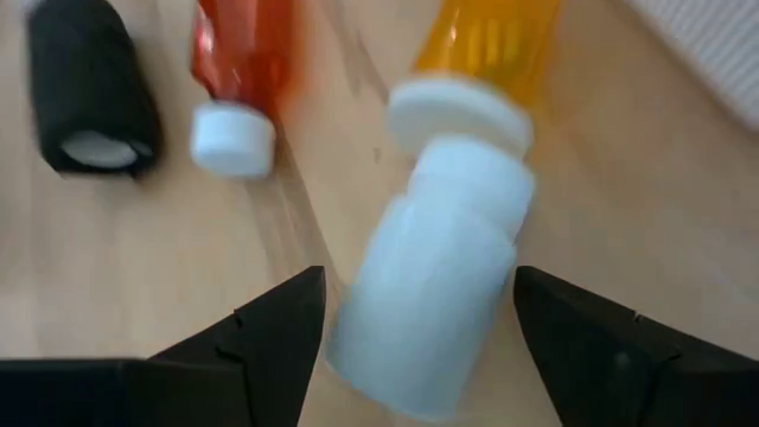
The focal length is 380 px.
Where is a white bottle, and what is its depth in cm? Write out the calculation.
Position in the image: (418, 313)
Edges: (375, 232), (512, 267)
Size in the image = √((512 - 375)² + (267 - 232)²) = 141 px
Physical size ≈ 3.8 cm
Distance from the camera = focal length × physical size / size in the image = 380 × 3.8 / 141 = 10.2 cm
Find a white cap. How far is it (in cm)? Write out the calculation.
Position in the image: (233, 134)
Edges: (192, 136), (272, 143)
Size in the image = √((272 - 192)² + (143 - 136)²) = 80 px
Physical size ≈ 2.9 cm
Distance from the camera = focal length × physical size / size in the image = 380 × 2.9 / 80 = 13.8 cm
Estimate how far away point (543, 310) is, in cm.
8.8
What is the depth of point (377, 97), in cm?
15.9
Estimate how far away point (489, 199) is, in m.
0.098
